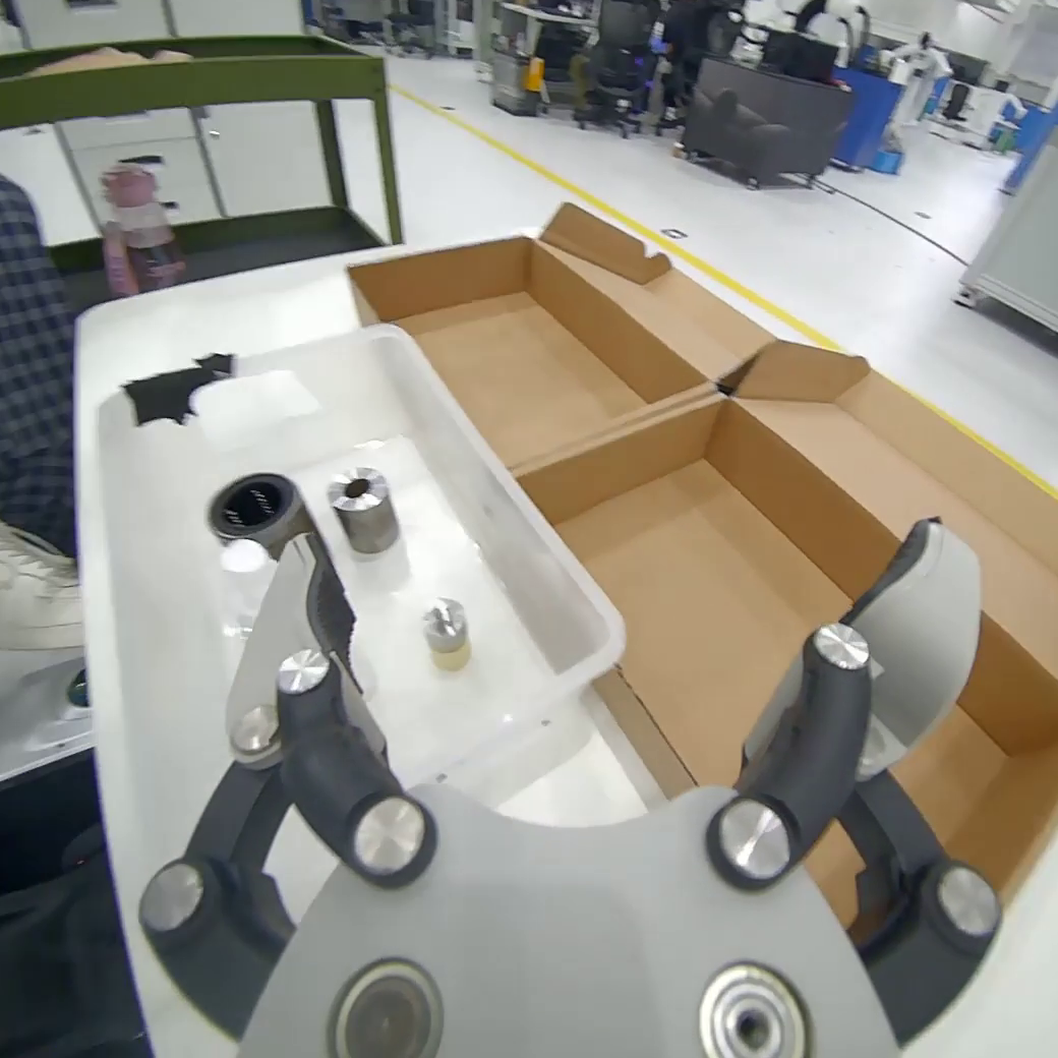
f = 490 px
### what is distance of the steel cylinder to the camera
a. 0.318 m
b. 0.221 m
a. 0.318 m

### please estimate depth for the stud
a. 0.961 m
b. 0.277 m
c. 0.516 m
b. 0.277 m

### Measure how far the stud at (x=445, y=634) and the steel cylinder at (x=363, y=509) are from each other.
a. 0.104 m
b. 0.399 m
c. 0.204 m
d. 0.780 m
a. 0.104 m

